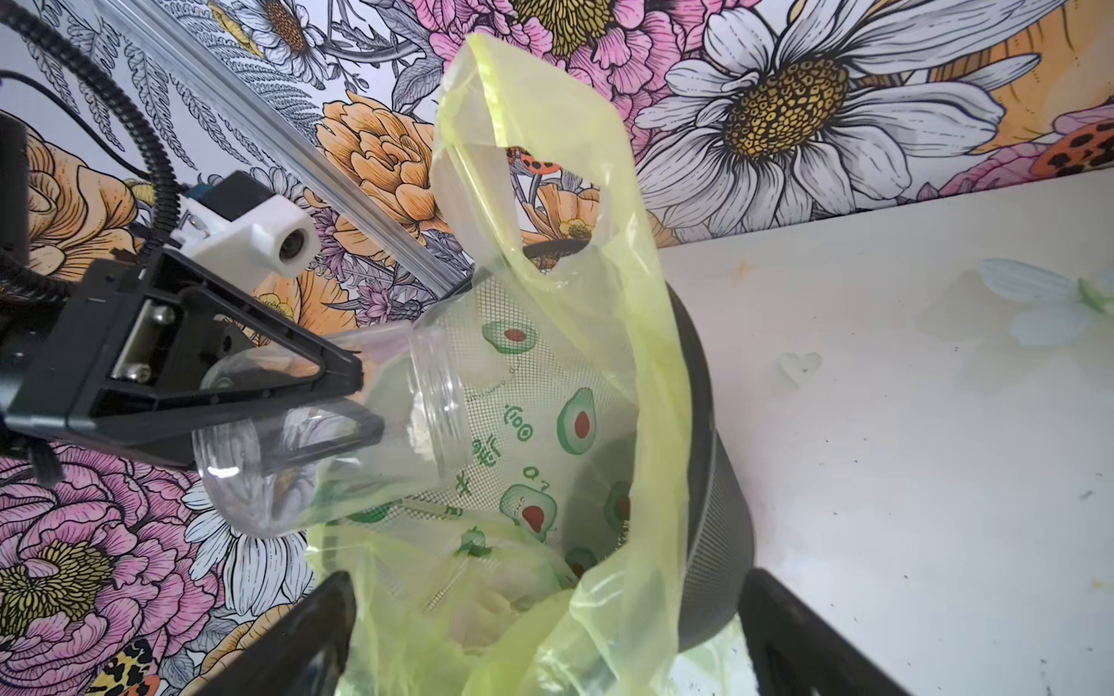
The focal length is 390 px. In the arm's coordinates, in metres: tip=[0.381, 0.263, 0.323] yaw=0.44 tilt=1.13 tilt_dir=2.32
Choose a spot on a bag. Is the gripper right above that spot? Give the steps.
Bag: pixel (466, 559)
Going straight down, the gripper lands at: (611, 596)
Offset right in the picture ≈ -0.156 m
Offset up in the picture ≈ 0.033 m
Picture right, in the arm's axes = (cos(yaw), sin(yaw)) = (cos(0.44), sin(0.44)) = (0.905, 0.426)
Picture up, in the arm's axes = (-sin(yaw), cos(yaw)) = (-0.426, 0.905)
Move = offset right × picture right + offset up × picture up = -0.156 × (0.905, 0.426) + 0.033 × (-0.426, 0.905) = (-0.155, -0.037) m
New position = tip + move = (0.381, 0.263) + (-0.155, -0.037) = (0.226, 0.226) m
Distance to move = √((-0.155)² + (-0.037)²) = 0.159 m
Lined up (within 0.02 m)? 0.159 ≥ 0.02, so no
